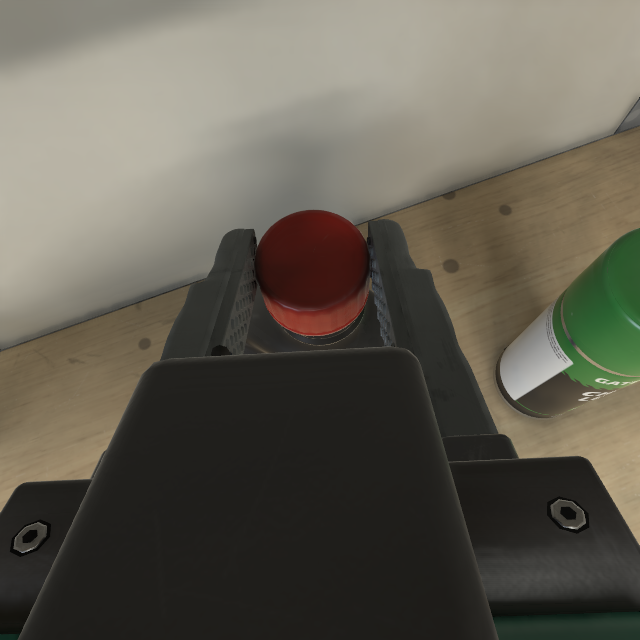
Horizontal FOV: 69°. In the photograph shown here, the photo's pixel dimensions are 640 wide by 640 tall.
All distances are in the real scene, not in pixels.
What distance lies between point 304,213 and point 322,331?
4.1cm

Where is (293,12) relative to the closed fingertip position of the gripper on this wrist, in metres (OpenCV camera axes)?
(-0.011, -0.134, 0.074)

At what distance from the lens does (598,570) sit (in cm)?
5.1

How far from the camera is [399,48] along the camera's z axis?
0.285 m

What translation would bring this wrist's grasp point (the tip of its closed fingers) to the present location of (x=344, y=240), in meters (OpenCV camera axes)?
(0.011, 0.001, -0.014)

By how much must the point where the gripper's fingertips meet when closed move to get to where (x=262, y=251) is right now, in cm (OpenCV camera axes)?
(-1.6, 0.4, -1.5)

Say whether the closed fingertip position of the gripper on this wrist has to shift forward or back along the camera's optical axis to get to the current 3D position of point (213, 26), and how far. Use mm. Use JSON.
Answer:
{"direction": "forward", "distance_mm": 66}

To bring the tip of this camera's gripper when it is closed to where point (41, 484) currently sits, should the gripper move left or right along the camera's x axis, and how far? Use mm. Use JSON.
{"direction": "left", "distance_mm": 37}

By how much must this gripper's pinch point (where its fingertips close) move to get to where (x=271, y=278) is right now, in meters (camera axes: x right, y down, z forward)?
(-0.013, 0.013, -0.018)

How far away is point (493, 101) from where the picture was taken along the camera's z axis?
36.0cm

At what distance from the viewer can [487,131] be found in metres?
0.391

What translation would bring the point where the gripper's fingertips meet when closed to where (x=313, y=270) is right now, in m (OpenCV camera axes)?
(0.001, 0.011, -0.018)

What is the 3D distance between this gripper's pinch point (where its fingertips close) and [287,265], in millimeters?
21

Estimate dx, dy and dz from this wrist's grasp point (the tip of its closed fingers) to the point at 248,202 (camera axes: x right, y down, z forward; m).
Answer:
(-0.053, -0.065, 0.195)

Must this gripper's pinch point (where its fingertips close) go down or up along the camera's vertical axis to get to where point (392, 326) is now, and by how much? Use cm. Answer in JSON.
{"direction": "down", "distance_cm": 2.8}

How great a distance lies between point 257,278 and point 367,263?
3.6cm

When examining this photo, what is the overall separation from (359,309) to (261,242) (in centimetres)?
4.1

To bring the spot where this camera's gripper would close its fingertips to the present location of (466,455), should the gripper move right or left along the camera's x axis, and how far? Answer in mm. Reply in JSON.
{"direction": "right", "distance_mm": 26}

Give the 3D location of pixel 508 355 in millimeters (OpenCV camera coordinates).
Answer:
(141, 26, 343)

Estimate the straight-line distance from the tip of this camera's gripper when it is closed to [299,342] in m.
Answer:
0.040
